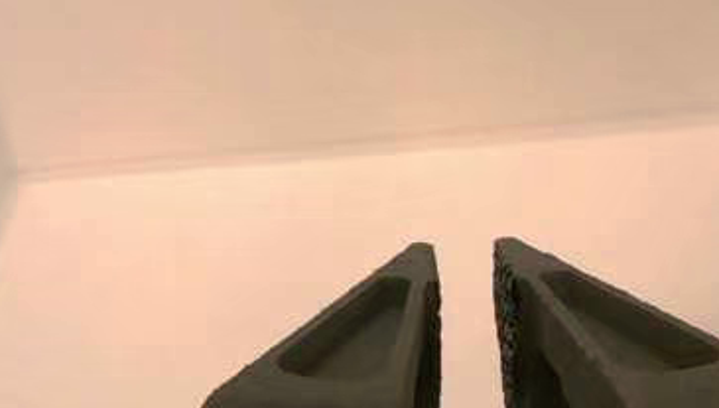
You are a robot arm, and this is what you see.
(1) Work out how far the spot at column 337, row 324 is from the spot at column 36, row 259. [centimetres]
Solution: Roughly 45.7 centimetres.
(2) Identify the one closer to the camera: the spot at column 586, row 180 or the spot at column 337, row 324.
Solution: The spot at column 337, row 324.
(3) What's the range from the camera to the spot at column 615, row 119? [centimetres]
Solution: Roughly 58.0 centimetres.
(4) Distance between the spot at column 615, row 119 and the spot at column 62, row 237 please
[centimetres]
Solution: Roughly 36.8 centimetres.
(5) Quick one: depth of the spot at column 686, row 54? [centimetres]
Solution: Roughly 57.8 centimetres.
